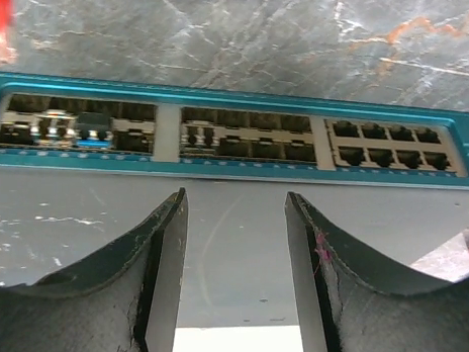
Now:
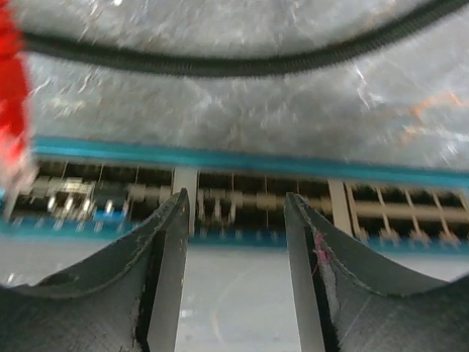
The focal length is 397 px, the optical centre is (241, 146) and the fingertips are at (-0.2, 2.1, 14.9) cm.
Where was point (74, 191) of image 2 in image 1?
[57, 119]
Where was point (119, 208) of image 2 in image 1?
[104, 136]
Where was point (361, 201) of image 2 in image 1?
[342, 137]
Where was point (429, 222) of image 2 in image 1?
[407, 153]
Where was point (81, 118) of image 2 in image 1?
[63, 51]
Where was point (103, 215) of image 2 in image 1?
[88, 143]
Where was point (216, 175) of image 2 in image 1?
[200, 110]
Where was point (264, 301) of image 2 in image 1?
[251, 250]
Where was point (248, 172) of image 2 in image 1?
[231, 108]
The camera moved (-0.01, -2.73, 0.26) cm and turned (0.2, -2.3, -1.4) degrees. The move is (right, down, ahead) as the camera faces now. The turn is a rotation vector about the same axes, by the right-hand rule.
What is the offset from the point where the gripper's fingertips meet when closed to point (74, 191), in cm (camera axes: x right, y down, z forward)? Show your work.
Same point in image 1: (57, 119)
Lens distortion: small
With the camera's turn undone = (57, 119) rotated by (-0.2, 2.3, 1.4) degrees = (77, 117)
Disparity in y = 117 - 191 = -74 px
Pixels from centre = 117 - 146 = -29 px
Depth = (focal length × move down - pixels from centre × move ahead) / disparity = (397 × (-2.73) - (-29) × 0.26) / (-74) = (-1083.81 - (-7.54)) / (-74) = -1076.27 / (-74) = 14.5 cm
Right of the camera = (x - centre x) × depth / focal length = (74 - 241) × 14.5 / 397 = -6.1 cm
Down from the camera = (y - centre y) × depth / focal length = (191 - 146) × 14.5 / 397 = 1.6 cm
From the fingertips = (right, down, depth) - fingertips = (-6.1, 1.6, 14.5) - (-0.2, 2.1, 14.9) = (-5.9, -0.5, -0.4) cm
Between the fingers? no
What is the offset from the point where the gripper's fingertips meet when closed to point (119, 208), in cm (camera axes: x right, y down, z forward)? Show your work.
Same point in image 1: (104, 136)
Lens distortion: small
With the camera's turn undone = (104, 136) rotated by (-0.2, 2.3, 1.4) degrees = (122, 134)
Disparity in y = 134 - 208 = -74 px
Pixels from centre = 134 - 146 = -12 px
Depth = (focal length × move down - pixels from centre × move ahead) / disparity = (397 × (-2.73) - (-12) × 0.26) / (-74) = (-1083.81 - (-3.12)) / (-74) = -1080.69 / (-74) = 14.6 cm
Right of the camera = (x - centre x) × depth / focal length = (119 - 241) × 14.6 / 397 = -4.5 cm
Down from the camera = (y - centre y) × depth / focal length = (208 - 146) × 14.6 / 397 = 2.3 cm
From the fingertips = (right, down, depth) - fingertips = (-4.5, 2.3, 14.6) - (-0.2, 2.1, 14.9) = (-4.3, 0.2, -0.3) cm
Between the fingers? maybe
